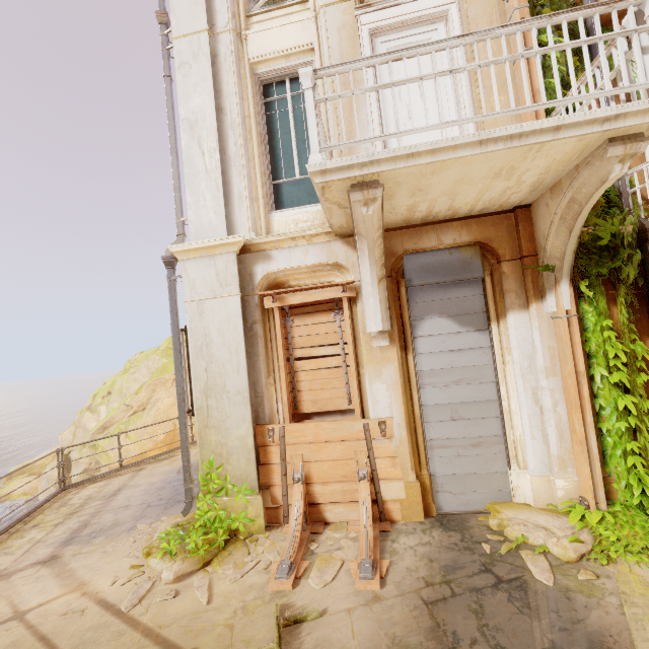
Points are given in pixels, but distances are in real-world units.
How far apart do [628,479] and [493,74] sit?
5515mm

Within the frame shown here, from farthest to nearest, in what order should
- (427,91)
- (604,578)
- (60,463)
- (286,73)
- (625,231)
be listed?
(60,463) → (286,73) → (427,91) → (625,231) → (604,578)

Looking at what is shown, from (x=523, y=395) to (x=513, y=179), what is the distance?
3.04 m

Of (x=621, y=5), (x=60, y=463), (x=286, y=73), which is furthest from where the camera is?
(x=60, y=463)

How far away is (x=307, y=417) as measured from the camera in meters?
5.67

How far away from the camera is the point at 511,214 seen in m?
4.98

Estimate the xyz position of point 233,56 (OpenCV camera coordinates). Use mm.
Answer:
(-1619, -4785, 5789)

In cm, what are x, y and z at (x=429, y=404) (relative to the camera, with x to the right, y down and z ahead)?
(169, 128, 523)

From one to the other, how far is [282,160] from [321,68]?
2.62 meters

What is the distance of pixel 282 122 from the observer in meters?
6.07

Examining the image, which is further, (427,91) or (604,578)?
(427,91)

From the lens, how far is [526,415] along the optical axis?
4.83 metres

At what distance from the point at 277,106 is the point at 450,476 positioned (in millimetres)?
7166

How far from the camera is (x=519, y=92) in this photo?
4891 mm

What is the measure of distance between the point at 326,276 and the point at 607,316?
422 centimetres

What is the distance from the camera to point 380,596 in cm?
360

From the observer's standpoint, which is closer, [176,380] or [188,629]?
[188,629]

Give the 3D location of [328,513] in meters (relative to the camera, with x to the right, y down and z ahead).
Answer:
(0.06, 3.01, 5.16)

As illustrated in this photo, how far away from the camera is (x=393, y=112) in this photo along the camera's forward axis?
5.40 meters

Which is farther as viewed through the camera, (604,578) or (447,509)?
(447,509)

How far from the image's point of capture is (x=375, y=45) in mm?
5465

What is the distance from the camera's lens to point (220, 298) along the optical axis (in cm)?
538

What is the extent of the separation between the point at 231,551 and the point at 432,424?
3.52 m
